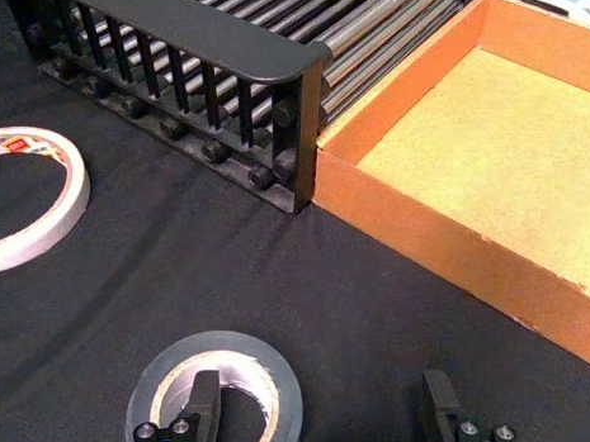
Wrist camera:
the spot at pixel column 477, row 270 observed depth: 214mm
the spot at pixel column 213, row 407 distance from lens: 166mm
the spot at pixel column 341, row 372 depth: 200mm
